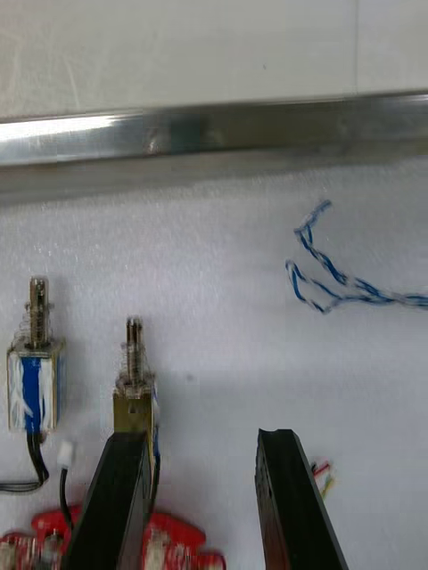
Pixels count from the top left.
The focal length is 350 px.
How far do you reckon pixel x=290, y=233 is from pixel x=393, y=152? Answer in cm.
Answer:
4.6
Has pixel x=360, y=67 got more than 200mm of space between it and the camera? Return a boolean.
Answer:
false
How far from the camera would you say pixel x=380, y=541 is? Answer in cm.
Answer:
15.6
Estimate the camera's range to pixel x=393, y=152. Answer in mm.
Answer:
123
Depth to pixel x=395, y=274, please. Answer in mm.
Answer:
131
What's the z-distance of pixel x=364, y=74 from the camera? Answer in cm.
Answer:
11.8
